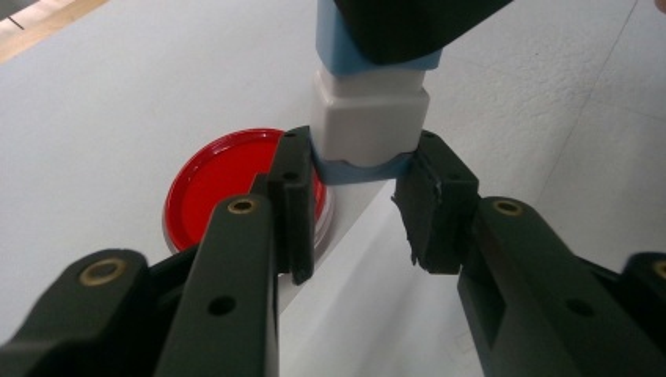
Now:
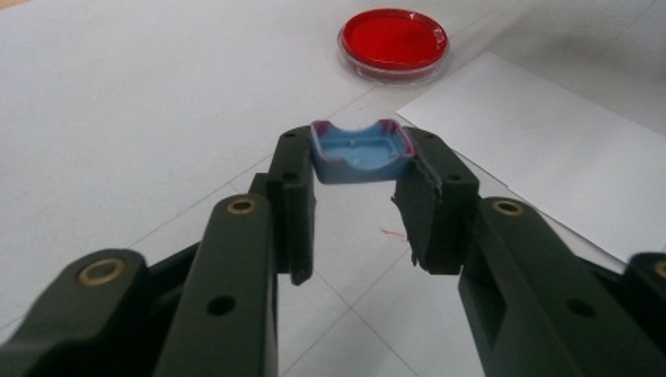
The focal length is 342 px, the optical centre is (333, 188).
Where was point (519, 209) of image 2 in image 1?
on the gripper
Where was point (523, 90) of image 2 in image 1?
hidden
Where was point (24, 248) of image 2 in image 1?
out of view
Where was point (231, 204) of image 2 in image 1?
on the gripper
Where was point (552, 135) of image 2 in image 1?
hidden
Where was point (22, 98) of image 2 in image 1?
out of view
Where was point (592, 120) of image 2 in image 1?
hidden
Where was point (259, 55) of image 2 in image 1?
[62, 252]
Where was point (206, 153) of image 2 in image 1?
out of view
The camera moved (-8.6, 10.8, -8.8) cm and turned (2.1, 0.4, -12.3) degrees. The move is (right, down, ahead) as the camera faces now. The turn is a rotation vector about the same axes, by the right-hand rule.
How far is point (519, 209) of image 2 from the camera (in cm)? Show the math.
Match in image 1: it moves with the camera, so can't triangulate
Depth by eye ≈ 8.0 cm
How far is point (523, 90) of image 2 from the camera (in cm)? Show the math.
Match in image 1: hidden, so can't triangulate
Depth by eye ≈ 23.2 cm
